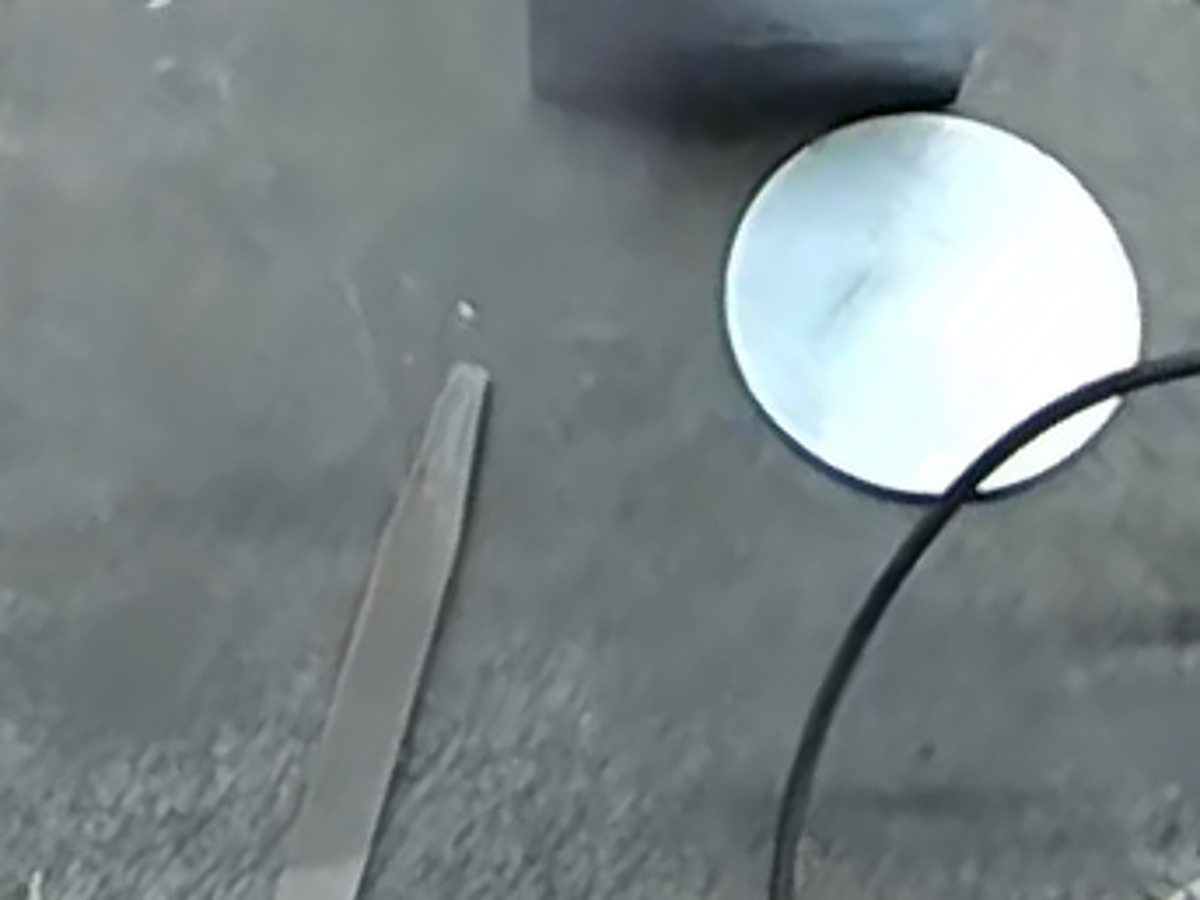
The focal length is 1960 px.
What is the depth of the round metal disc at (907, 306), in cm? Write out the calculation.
Endpoints: (752, 400), (1080, 180)
Physical size: about 11.4 cm
Size in pixels = sqrt((1080 - 752)^2 + (400 - 180)^2) = 395 px
Depth = focal length * physical size / size in pixels = 1960 * 11.4 / 395 = 56.6 cm
